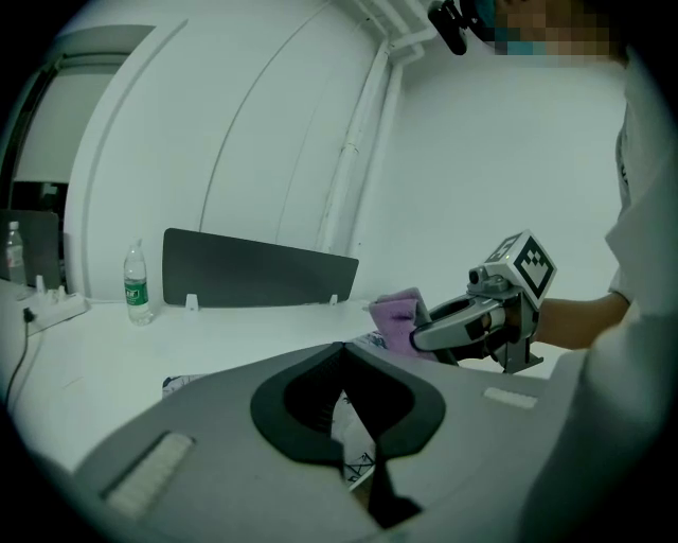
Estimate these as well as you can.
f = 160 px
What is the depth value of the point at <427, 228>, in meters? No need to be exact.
0.80 meters
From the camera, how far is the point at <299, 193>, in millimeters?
665 millimeters
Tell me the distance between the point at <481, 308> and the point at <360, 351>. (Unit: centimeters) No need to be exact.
14 centimeters
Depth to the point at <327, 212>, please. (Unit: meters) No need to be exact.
0.73 meters
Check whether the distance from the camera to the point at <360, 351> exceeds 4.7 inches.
no
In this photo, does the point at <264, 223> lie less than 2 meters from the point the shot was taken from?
yes
